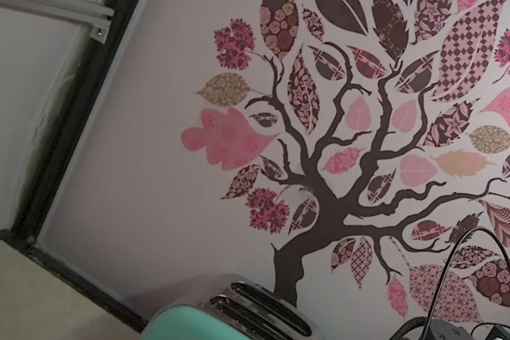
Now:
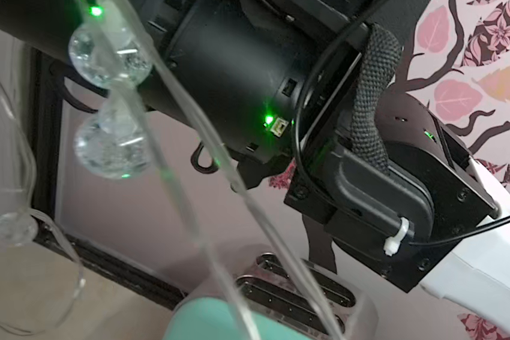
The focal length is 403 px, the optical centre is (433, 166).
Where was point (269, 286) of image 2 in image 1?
[239, 308]
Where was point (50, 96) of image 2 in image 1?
[71, 127]
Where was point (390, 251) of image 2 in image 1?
moved
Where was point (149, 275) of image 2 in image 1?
[116, 300]
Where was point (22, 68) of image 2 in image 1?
[56, 100]
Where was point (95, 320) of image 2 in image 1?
[66, 329]
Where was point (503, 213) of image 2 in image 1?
moved
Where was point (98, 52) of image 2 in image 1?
moved
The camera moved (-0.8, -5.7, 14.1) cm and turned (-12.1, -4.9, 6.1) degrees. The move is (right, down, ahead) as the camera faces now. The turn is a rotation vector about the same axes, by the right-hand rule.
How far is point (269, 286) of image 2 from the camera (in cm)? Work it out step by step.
In image 1: (239, 308)
Lens distortion: small, but non-square pixels can throw off triangulation
Depth by eye ≈ 53.3 cm
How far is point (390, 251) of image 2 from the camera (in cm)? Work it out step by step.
In image 1: it moved, so can't triangulate
Depth by eye ≈ 18.1 cm
